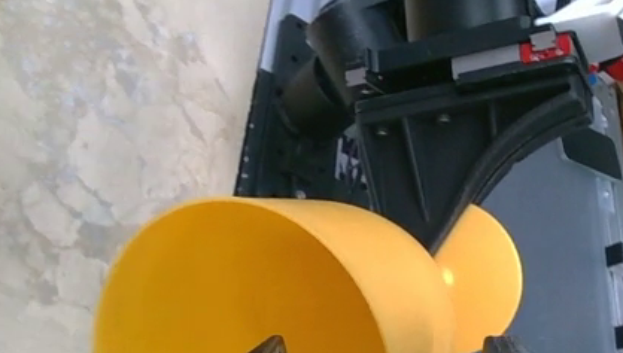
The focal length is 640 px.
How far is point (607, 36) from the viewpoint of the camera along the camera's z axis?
0.248 meters

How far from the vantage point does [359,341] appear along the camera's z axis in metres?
0.151

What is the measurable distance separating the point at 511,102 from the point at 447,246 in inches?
2.79

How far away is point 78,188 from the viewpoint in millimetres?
454

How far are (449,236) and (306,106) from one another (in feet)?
0.893

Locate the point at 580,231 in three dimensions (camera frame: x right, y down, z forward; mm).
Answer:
(341, 68, 770)

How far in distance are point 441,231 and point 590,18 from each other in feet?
0.353

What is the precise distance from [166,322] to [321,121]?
1.248 ft

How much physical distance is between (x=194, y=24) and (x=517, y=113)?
1.197ft

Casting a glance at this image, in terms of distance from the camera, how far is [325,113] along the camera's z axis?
0.529 m

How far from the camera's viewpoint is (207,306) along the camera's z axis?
0.564ft

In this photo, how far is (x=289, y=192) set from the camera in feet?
1.762

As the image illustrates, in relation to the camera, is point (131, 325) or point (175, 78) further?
point (175, 78)

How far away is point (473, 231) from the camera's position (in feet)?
0.929

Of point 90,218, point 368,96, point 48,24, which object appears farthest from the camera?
point 48,24

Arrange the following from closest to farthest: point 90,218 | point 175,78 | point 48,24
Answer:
point 90,218 → point 48,24 → point 175,78

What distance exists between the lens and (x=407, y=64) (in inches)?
10.69

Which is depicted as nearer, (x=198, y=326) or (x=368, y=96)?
(x=198, y=326)

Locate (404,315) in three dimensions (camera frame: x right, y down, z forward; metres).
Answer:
(0.022, 0.033, 0.152)

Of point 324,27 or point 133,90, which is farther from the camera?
point 133,90

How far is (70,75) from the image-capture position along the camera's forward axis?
48.5cm

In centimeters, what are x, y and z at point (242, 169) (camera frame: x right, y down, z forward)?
(-5.2, -0.5, 53.0)

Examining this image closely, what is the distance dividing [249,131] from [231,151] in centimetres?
2.4
